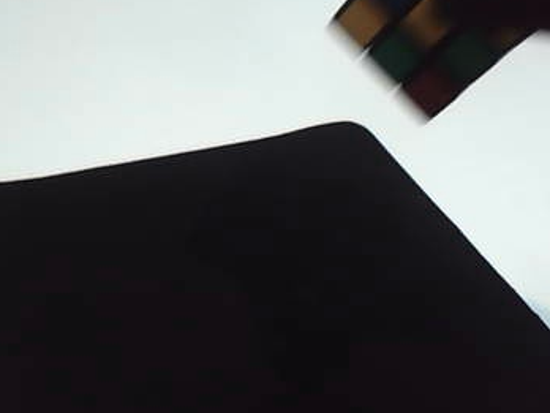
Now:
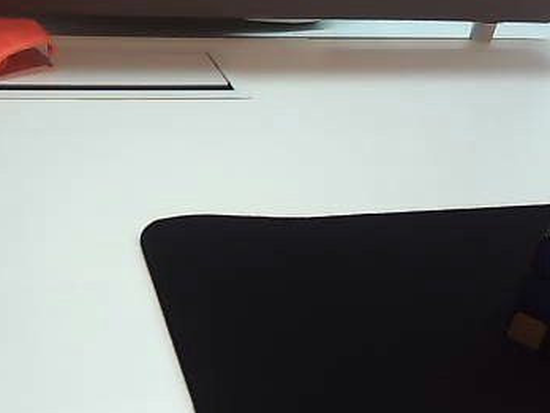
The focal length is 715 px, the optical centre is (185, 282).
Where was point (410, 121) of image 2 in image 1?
[146, 30]
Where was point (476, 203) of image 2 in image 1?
[200, 141]
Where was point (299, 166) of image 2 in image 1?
[33, 105]
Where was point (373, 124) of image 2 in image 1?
[110, 36]
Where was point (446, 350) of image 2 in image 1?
[160, 325]
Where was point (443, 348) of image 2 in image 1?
[157, 325]
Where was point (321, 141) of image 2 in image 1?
[56, 65]
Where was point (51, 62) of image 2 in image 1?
out of view
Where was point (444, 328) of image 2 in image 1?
[160, 300]
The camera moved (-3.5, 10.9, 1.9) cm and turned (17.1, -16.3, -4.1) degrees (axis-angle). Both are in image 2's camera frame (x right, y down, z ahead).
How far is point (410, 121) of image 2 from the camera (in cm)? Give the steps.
Match in image 1: (146, 30)
Lens distortion: small
Without the rotation = (146, 30) rotated by (-17.1, 16.3, 4.1) degrees = (360, 256)
Shift in y = 256 − 121 = 135 px
Pixels from centre = 256 − 282 = -26 px
Depth = (focal length × move down − pixels from centre × move ahead) / shift = (715 × 10.9 − (-26) × 1.9) / 135 = (7793.5 − (-49.4)) / 135 = 7842.9 / 135 = 58.1 cm
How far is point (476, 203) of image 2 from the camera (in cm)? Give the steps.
Match in image 1: (200, 141)
Lens distortion: small
Without the rotation = (200, 141) rotated by (-17.1, 16.3, 4.1) degrees = (413, 365)
Shift in y = 365 − 203 = 162 px
Pixels from centre = 365 − 282 = 83 px
Depth = (focal length × move down − pixels from centre × move ahead) / shift = (715 × 10.9 − 83 × 1.9) / 162 = (7793.5 − 157.7) / 162 = 7635.8 / 162 = 47.1 cm
